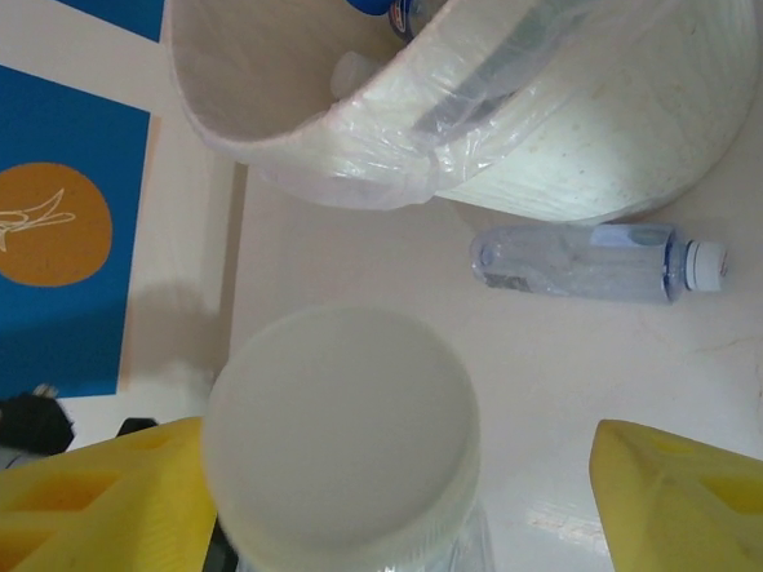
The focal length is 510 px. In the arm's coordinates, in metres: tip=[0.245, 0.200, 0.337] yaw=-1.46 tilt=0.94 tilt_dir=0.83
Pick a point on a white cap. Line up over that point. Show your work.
White cap: pixel (706, 262)
Going straight down, the gripper lands at: (735, 383)
Error right in the picture ~ -0.001 m
Error up in the picture ~ 0.074 m
Picture right, in the arm's axes = (cos(yaw), sin(yaw)) = (cos(-1.46), sin(-1.46)) = (0.111, -0.994)
Picture up, in the arm's axes = (-sin(yaw), cos(yaw)) = (0.994, 0.111)
Move = error right * picture right + error up * picture up = -0.001 * (0.111, -0.994) + 0.074 * (0.994, 0.111) = (0.073, 0.009) m
Target = tip + move = (0.245, 0.200) + (0.073, 0.009) = (0.318, 0.209) m
Distance to move = sqrt(0.073**2 + 0.009**2) = 0.074 m
Already lined up (within 0.02 m)? 0.074 >= 0.02, so no
